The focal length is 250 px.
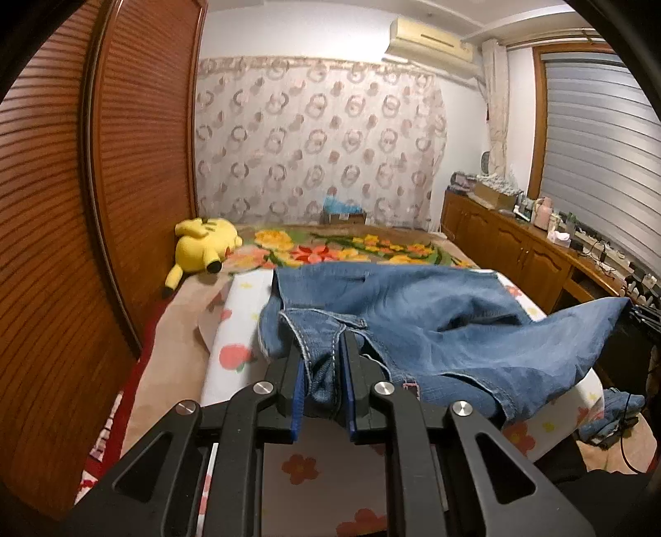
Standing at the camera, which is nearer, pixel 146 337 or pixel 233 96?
pixel 146 337

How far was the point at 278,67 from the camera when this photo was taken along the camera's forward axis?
58.31 inches

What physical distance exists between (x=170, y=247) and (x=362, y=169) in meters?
1.65

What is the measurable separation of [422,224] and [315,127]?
1.29 metres

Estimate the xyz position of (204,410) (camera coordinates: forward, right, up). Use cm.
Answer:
(6.8, -3.9, -4.3)

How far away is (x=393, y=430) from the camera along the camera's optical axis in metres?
0.06

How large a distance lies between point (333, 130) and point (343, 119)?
123mm

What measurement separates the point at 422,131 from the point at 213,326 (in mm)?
2179

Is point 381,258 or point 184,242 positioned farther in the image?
point 381,258

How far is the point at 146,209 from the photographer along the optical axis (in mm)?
671

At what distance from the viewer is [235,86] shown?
150.3 cm

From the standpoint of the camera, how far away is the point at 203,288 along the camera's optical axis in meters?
0.79

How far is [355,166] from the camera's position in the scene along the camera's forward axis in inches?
77.73

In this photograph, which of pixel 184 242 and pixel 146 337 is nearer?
pixel 146 337

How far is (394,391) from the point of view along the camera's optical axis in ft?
0.24

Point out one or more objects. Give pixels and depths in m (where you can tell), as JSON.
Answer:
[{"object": "bed", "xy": [231, 374], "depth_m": 0.280}, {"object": "pants", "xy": [422, 326]}]

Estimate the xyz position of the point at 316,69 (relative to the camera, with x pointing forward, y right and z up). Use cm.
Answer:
(152.6, -6.3, 165.0)

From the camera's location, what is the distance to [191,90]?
2.709ft
